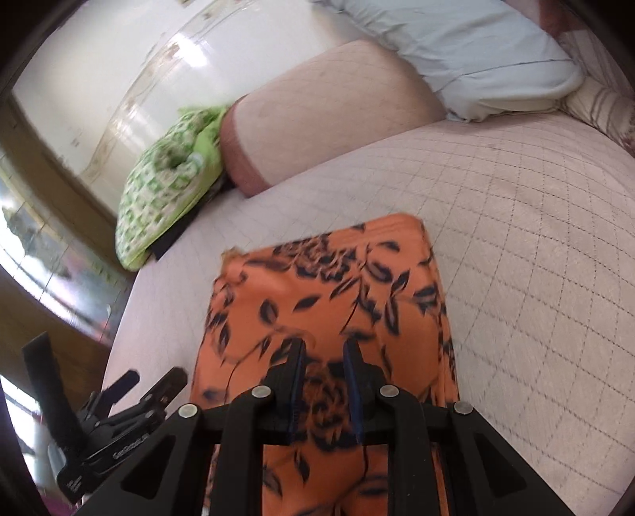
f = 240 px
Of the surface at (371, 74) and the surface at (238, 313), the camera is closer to the surface at (238, 313).
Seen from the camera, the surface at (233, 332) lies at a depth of 8 inches.
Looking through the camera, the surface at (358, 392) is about 3 inches away.
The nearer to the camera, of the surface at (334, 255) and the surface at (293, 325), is the surface at (293, 325).
